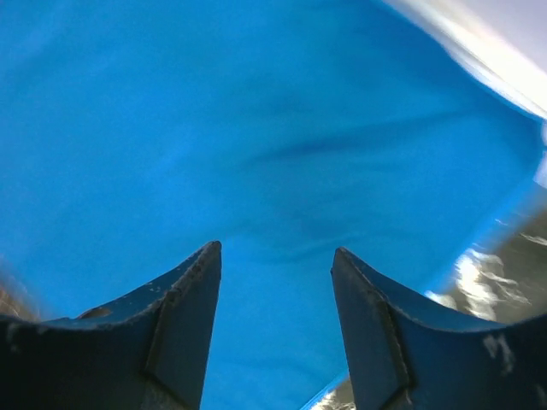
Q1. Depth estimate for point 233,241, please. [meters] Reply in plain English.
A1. The estimated depth of point 233,241 from the camera is 0.307 meters.

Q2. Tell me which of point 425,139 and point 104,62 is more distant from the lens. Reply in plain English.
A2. Ranking point 425,139 and point 104,62 by depth, the farther comes out as point 104,62.

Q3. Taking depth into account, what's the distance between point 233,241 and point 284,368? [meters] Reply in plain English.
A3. The actual distance between point 233,241 and point 284,368 is close to 0.136 meters.

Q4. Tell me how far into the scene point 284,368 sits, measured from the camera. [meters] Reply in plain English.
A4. The distance from the camera to point 284,368 comes out to 0.326 meters.

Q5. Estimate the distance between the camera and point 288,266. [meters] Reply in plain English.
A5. The estimated depth of point 288,266 from the camera is 0.301 meters.

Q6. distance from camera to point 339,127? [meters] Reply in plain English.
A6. The distance between the lens and point 339,127 is 0.264 meters.

